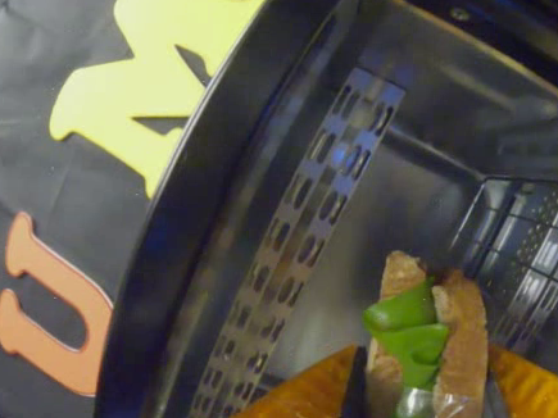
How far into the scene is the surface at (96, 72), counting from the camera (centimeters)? about 58.0 centimeters
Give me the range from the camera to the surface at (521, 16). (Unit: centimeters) about 6.8 centimeters
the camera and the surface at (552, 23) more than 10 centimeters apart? nope
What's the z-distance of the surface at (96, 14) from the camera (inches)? about 22.3 inches
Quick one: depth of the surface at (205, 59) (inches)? about 21.4 inches
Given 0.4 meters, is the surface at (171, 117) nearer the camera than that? nope
